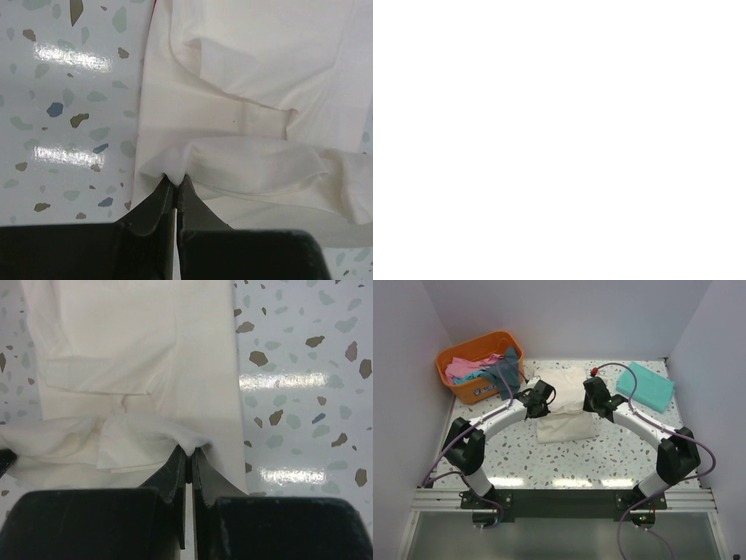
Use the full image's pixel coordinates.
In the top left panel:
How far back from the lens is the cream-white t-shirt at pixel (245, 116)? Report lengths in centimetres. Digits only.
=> 24.2
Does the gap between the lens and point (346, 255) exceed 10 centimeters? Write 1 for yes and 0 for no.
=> 1
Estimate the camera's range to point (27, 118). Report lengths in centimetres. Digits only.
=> 20.7
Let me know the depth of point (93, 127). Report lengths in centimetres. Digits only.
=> 21.8
